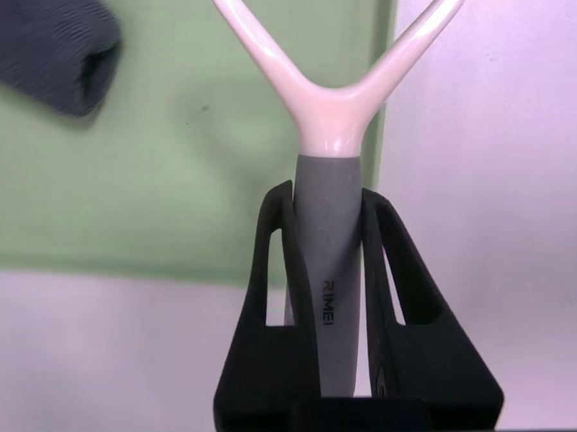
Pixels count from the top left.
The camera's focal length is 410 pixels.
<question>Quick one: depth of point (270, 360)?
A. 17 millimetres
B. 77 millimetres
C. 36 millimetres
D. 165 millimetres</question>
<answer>B</answer>
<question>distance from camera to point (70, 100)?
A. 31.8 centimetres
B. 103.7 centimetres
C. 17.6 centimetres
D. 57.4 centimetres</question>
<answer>C</answer>
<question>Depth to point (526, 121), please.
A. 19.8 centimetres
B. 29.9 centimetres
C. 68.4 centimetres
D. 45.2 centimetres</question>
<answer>A</answer>
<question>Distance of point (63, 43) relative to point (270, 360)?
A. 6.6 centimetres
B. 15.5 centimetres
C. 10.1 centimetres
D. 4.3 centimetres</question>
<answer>B</answer>
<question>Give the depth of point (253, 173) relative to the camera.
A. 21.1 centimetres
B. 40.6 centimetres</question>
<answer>A</answer>
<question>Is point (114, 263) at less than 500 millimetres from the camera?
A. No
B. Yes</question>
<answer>B</answer>
